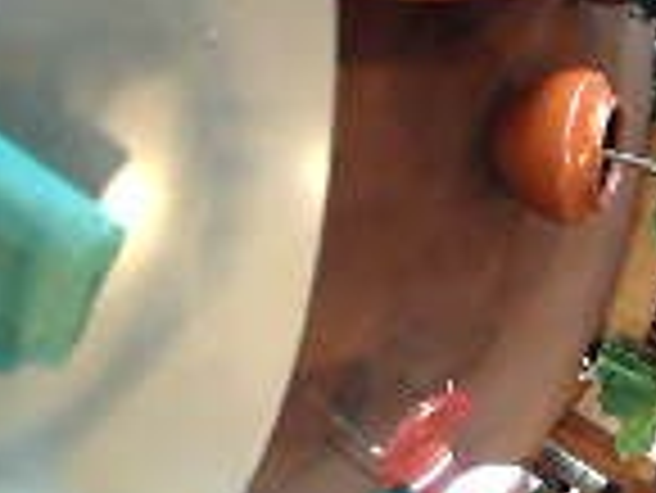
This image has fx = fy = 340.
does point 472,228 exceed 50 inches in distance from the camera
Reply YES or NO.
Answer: YES
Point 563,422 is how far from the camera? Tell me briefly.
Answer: The depth of point 563,422 is 580.6 centimetres.
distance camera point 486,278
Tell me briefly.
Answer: The distance from the camera to point 486,278 is 176.2 centimetres.
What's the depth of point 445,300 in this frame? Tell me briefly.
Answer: The camera sees point 445,300 at a depth of 158.8 centimetres.
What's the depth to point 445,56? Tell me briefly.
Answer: The z-distance from the camera to point 445,56 is 111.2 centimetres.
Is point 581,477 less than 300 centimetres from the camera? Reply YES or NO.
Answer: NO
